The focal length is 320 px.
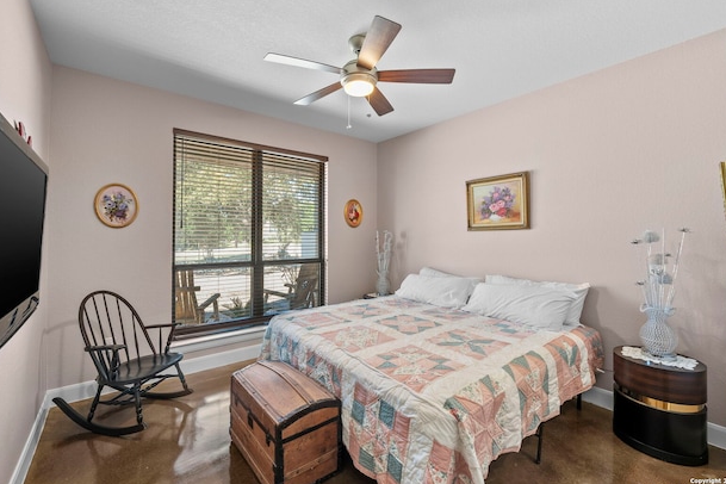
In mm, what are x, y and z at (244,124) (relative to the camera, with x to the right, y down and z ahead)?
(-1299, -1292, 3519)

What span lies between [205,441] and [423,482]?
1.55 metres

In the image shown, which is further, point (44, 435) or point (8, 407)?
point (44, 435)

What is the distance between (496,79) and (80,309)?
12.6 feet

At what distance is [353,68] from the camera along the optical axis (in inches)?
80.7

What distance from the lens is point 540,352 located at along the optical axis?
2.08 meters

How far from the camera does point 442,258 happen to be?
12.8 ft

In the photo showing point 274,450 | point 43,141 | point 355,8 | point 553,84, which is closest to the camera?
point 274,450

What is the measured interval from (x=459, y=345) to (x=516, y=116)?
7.73 feet

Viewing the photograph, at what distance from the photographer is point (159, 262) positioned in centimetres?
303

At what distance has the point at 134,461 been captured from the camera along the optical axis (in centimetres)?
194

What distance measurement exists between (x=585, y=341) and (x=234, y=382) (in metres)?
2.53

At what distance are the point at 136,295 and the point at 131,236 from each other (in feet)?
1.74

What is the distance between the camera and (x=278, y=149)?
378 centimetres

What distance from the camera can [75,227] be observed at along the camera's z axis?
263 centimetres

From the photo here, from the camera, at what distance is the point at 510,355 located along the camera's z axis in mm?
1960

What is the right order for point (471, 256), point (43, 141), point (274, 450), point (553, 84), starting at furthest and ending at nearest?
point (471, 256)
point (553, 84)
point (43, 141)
point (274, 450)

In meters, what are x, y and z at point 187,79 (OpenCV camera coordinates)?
(-1.54, -1.43, 2.80)

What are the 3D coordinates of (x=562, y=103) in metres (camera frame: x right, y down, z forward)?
(1.77, -1.24, 2.89)

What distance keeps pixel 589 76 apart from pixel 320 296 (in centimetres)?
358

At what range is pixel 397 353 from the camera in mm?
1997

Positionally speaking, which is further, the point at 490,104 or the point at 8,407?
the point at 490,104

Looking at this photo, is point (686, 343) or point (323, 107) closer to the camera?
point (686, 343)
